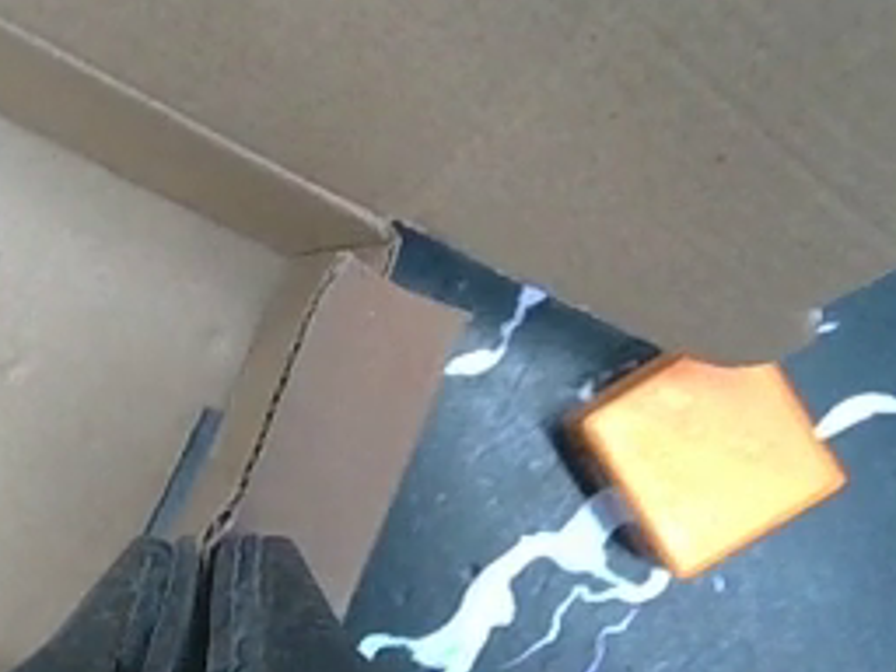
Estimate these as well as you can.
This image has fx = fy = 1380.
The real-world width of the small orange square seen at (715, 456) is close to 3 centimeters.
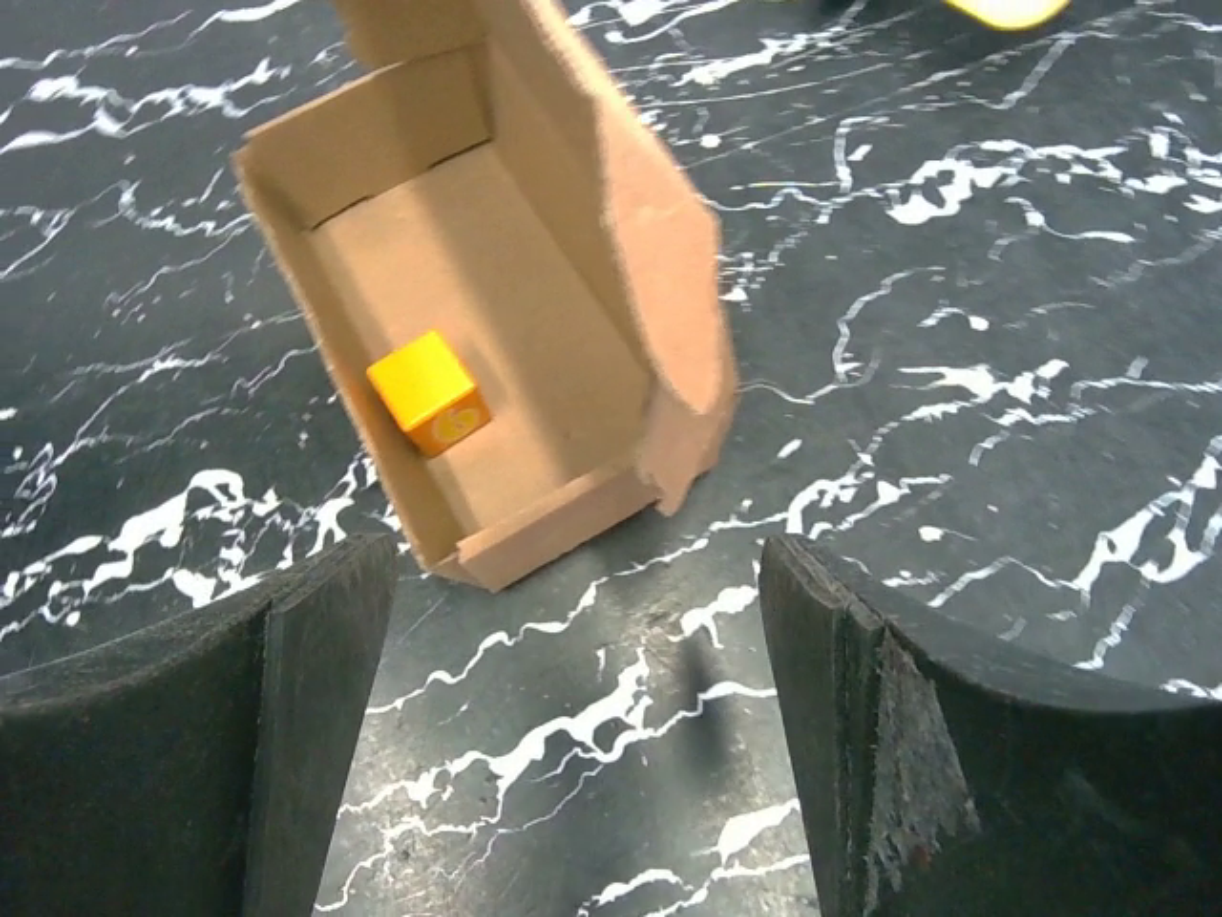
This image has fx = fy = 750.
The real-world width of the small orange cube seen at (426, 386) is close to 3 centimeters.
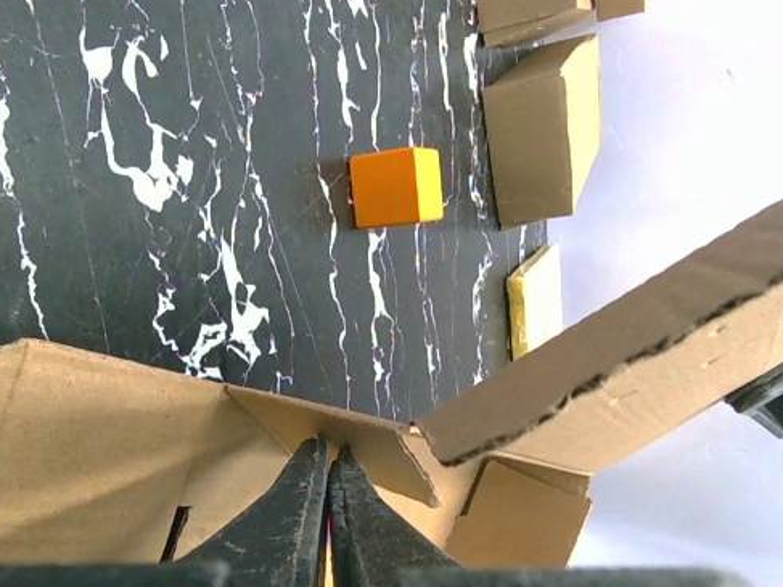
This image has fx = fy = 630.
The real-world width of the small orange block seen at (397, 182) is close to 4 centimeters.
